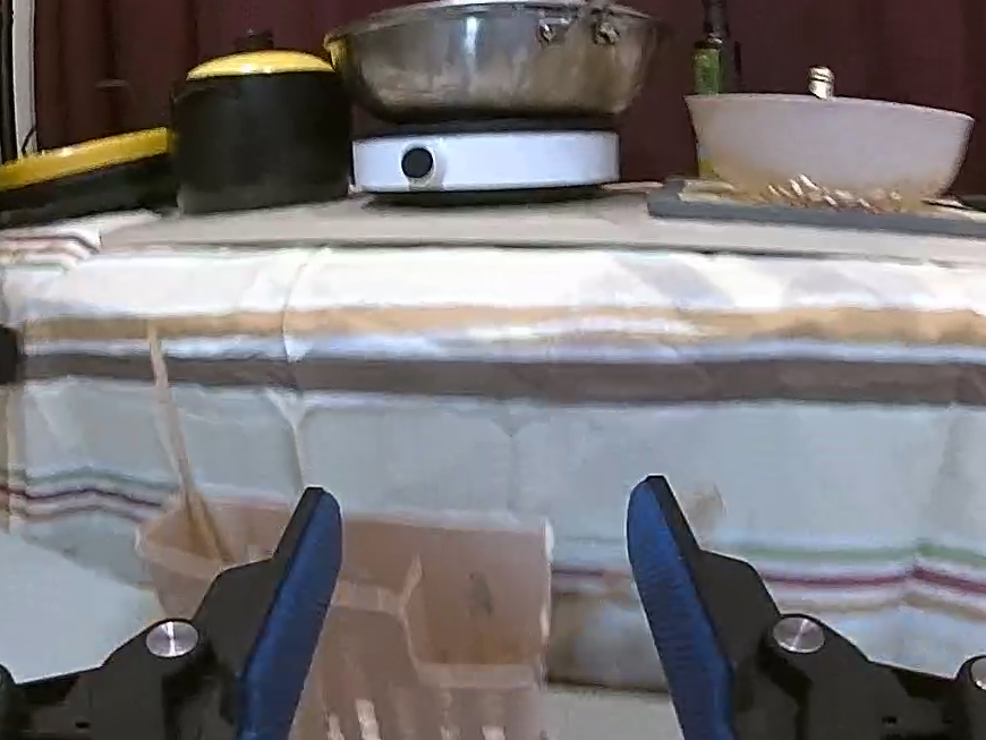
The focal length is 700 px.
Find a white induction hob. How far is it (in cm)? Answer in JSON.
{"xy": [453, 161], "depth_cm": 54.4}
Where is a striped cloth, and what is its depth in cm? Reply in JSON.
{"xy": [951, 464], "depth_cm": 35.5}
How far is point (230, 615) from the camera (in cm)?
9.0
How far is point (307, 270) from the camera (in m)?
0.519
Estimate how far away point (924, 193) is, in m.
0.428
